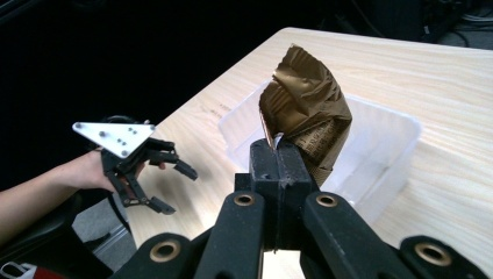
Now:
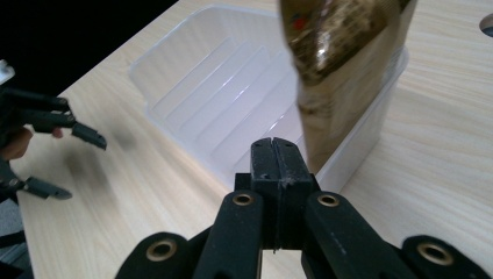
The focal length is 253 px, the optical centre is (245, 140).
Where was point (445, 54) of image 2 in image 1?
[465, 118]
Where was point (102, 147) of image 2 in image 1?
[193, 178]
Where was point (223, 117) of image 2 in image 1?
hidden
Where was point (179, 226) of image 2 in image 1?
hidden
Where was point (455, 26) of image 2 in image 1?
[474, 95]
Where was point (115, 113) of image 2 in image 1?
[196, 150]
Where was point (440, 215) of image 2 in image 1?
[454, 245]
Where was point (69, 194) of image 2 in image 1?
[174, 211]
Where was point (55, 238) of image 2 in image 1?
hidden
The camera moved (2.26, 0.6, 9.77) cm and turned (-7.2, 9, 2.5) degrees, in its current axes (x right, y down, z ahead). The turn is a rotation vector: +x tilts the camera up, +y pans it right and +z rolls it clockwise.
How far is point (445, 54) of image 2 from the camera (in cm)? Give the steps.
In image 1: (465, 118)
Lens distortion: small
Without the rotation = (465, 118) rotated by (7.2, -9, -2.5) degrees = (405, 82)
Disparity in x = 405 - 445 = -40 px
Pixels from centre = 405 - 245 = 160 px
Depth = (focal length · move right - pixels from centre · move ahead) / disparity = (253 · 2.26 - 160 · 9.77) / (-40) = (571.78 - 1563.2) / (-40) = -991.42 / (-40) = 24.8 cm
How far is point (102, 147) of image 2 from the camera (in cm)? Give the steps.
In image 1: (193, 178)
Lens distortion: small
Without the rotation = (193, 178) rotated by (7.2, -9, -2.5) degrees = (152, 150)
Disparity in x = 152 - 102 = 50 px
Pixels from centre = 152 - 245 = -93 px
Depth = (focal length · move right - pixels from centre · move ahead) / disparity = (253 · 2.26 - (-93) · 9.77) / 50 = (571.78 - (-908.61)) / 50 = 1480.39 / 50 = 29.6 cm
